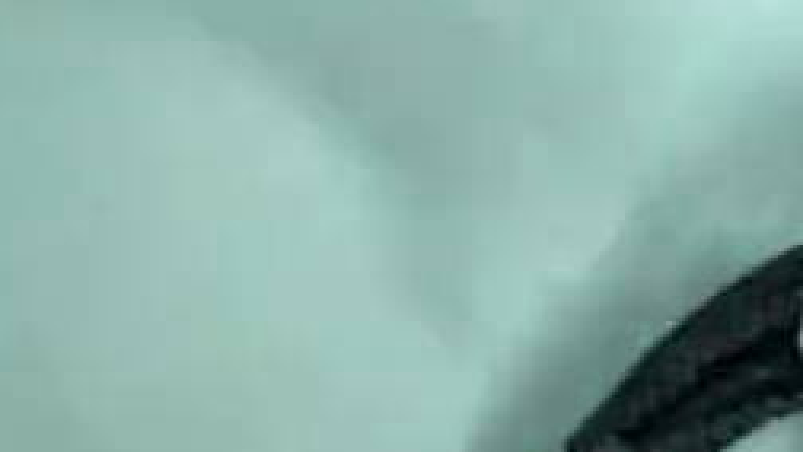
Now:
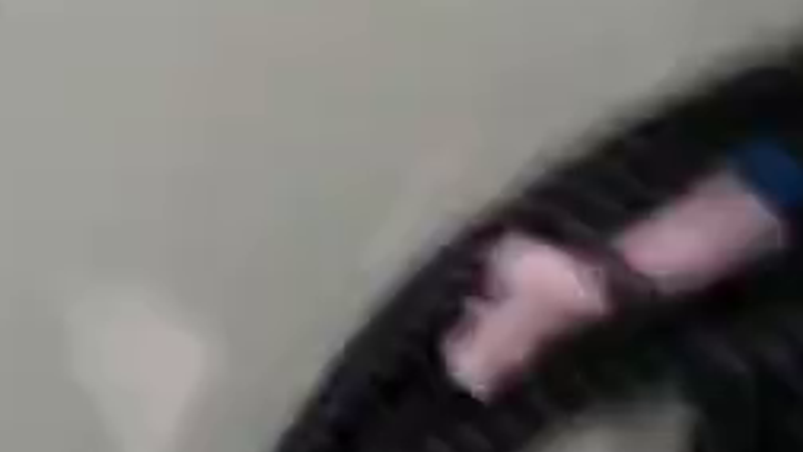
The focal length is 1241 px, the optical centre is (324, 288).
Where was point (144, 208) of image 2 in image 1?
[528, 273]
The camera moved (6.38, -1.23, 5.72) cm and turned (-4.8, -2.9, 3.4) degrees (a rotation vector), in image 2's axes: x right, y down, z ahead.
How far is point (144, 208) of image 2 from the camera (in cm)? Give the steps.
Same point in image 1: (528, 273)
Lens distortion: small
Without the rotation = (528, 273) rotated by (4.8, 2.9, -3.4) degrees = (590, 154)
Parallax in x = 590 - 144 = 446 px
Pixels from centre = 590 - 324 = 266 px
Depth = (focal length * move right - pixels from centre * move ahead) / parallax = (1241 * 6.38 - 266 * 5.72) / 446 = (7917.58 - 1521.52) / 446 = 6396.06 / 446 = 14.3 cm
